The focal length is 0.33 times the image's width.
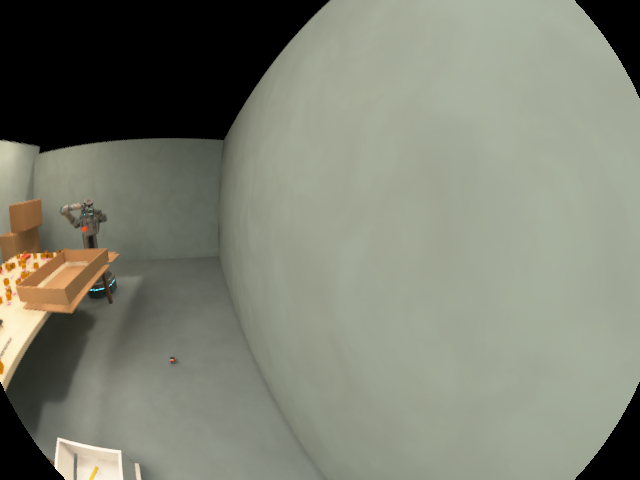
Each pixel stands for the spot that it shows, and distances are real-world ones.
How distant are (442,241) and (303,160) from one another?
1.864 feet

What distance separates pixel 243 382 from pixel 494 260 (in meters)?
1.902

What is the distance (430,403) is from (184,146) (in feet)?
15.545

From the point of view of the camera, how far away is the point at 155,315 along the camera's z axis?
1941 millimetres

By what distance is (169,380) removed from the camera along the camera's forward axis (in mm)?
1187

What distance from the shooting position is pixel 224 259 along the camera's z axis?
10.487 feet

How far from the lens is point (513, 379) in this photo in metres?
0.175

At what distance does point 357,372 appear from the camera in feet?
1.655

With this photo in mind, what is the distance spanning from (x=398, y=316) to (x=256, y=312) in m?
1.278

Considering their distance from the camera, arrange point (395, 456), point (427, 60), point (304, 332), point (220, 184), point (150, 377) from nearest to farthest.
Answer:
point (427, 60) < point (395, 456) < point (304, 332) < point (150, 377) < point (220, 184)

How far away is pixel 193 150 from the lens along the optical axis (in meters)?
3.433

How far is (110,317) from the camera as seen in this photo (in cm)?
156.5

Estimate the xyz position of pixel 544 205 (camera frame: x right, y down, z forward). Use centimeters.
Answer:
(29.8, -4.6, 16.2)

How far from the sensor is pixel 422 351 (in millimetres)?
339

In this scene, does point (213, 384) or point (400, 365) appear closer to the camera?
point (400, 365)

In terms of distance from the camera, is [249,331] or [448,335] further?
[249,331]

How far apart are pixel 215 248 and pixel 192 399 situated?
3.520m

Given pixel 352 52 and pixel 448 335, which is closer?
pixel 448 335

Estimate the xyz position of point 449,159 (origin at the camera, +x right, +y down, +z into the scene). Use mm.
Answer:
(216, -134, 289)

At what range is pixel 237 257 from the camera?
199.8 cm

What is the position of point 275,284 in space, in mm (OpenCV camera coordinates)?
(-223, 223, 1025)

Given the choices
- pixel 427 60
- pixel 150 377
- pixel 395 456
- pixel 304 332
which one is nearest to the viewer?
pixel 427 60

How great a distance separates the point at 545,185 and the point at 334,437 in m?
1.037
